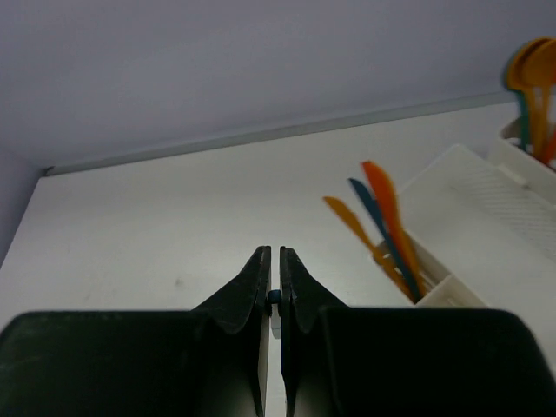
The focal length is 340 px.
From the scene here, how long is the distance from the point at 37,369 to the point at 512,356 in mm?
42

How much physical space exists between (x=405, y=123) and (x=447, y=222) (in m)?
0.175

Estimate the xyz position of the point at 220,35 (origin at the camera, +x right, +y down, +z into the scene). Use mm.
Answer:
(-76, -239, 473)

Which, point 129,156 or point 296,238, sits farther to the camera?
point 129,156

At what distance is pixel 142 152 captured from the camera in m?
0.739

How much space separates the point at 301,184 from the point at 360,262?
15.9 centimetres

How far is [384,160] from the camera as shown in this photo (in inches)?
20.15

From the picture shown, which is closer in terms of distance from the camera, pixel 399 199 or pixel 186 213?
pixel 399 199

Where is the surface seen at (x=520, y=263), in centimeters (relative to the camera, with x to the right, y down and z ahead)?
(28.0, 6.4, 38.6)

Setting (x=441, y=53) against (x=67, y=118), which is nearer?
(x=441, y=53)

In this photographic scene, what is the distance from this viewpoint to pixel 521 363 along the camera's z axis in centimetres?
3.0

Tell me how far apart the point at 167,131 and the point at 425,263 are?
54.2 centimetres

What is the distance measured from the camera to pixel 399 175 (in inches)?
19.38

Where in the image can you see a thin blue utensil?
[274, 298]

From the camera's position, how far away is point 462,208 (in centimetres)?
43.6

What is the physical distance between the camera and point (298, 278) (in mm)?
103

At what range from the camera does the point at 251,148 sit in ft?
2.035

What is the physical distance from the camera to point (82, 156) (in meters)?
0.802
